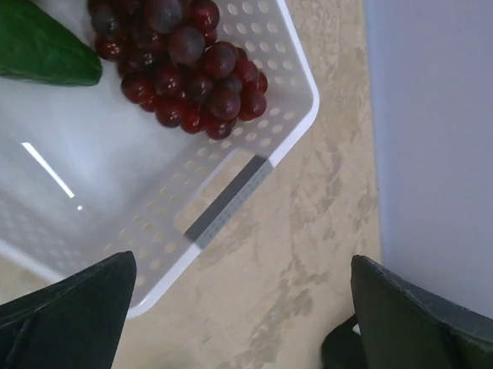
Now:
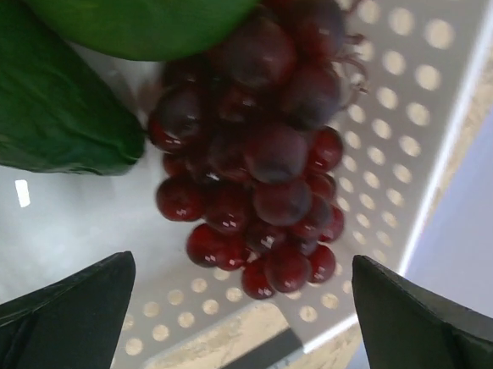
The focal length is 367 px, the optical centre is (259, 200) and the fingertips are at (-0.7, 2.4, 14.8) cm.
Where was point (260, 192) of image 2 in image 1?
[170, 45]
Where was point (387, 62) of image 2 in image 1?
out of view
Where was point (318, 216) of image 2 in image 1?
[222, 56]
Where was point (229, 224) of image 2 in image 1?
[172, 85]
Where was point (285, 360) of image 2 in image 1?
[260, 173]
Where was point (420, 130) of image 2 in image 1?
out of view
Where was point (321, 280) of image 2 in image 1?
[260, 113]
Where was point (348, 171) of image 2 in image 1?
[243, 35]
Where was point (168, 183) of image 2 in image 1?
[125, 80]
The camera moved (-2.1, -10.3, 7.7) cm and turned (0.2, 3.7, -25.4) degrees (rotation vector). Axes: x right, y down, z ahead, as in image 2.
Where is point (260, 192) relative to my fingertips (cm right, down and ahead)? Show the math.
Match in image 1: (170, 45)
Lens distortion: small
With the camera's turn undone = (170, 45) rotated by (-0.2, -3.7, 25.4) degrees = (222, 16)
Disparity in y = 16 - 192 = -176 px
Pixels from centre = 16 - 200 = -184 px
Depth = (focal length × move down - pixels from centre × move ahead) / disparity = (367 × (-10.3) - (-184) × 7.7) / (-176) = (-3780.1 - (-1416.8)) / (-176) = -2363.3 / (-176) = 13.4 cm
Right of the camera = (x - centre x) × depth / focal length = (260 - 259) × 13.4 / 367 = 0.0 cm
Down from the camera = (y - centre y) × depth / focal length = (192 - 200) × 13.4 / 367 = -0.3 cm
From the fingertips = (right, down, depth) - fingertips = (0.0, -0.3, 13.4) - (-0.7, 2.4, 14.8) = (0.7, -2.7, -1.4) cm
Would the fingertips close on that exact spot? no
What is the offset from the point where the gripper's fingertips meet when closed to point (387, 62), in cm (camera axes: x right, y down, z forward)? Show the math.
Match in image 1: out of view, so can't triangulate
Estimated depth ≈ 14.0 cm
Right of the camera = (x - centre x) × depth / focal length = (387 - 259) × 14.0 / 367 = 4.9 cm
Down from the camera = (y - centre y) × depth / focal length = (62 - 200) × 14.0 / 367 = -5.3 cm
From the fingertips = (right, down, depth) - fingertips = (4.9, -5.3, 14.0) - (-0.7, 2.4, 14.8) = (5.6, -7.7, -0.8) cm
Would the fingertips close on that exact spot? no
